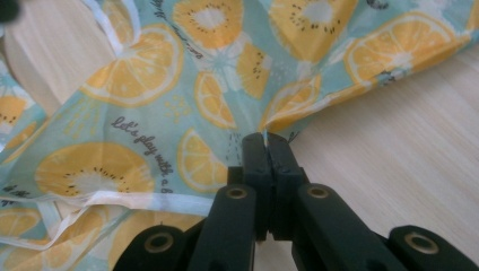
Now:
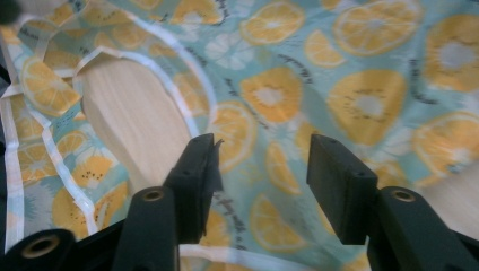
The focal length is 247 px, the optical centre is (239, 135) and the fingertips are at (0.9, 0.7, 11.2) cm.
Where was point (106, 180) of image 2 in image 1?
[21, 123]
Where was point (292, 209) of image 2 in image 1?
[226, 145]
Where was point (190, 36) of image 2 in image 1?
out of view
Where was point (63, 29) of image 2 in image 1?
out of view
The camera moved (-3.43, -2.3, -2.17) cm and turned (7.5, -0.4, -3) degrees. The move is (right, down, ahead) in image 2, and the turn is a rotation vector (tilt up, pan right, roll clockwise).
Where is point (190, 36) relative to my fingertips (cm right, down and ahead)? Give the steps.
Match in image 1: out of view, so can't triangulate
Estimated depth ≈ 22.5 cm
Right of the camera = (x − centre x) × depth ÷ focal length = (190 − 239) × 22.5 ÷ 247 = -4.5 cm
Down from the camera = (y − centre y) × depth ÷ focal length = (36 − 135) × 22.5 ÷ 247 = -9.0 cm
From the fingertips = (right, down, depth) − fingertips = (-4.5, -9.0, 22.5) − (0.9, 0.7, 11.2) = (-5.4, -9.7, 11.3) cm
If I closed now, would that point be between the fingertips? no
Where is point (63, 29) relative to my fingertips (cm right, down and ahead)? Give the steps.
Match in image 1: out of view, so can't triangulate
Estimated depth ≈ 24.1 cm
Right of the camera = (x − centre x) × depth ÷ focal length = (63 − 239) × 24.1 ÷ 247 = -17.2 cm
Down from the camera = (y − centre y) × depth ÷ focal length = (29 − 135) × 24.1 ÷ 247 = -10.3 cm
From the fingertips = (right, down, depth) − fingertips = (-17.2, -10.3, 24.1) − (0.9, 0.7, 11.2) = (-18.1, -11.0, 12.9) cm
If I closed now, would that point be between the fingertips? no
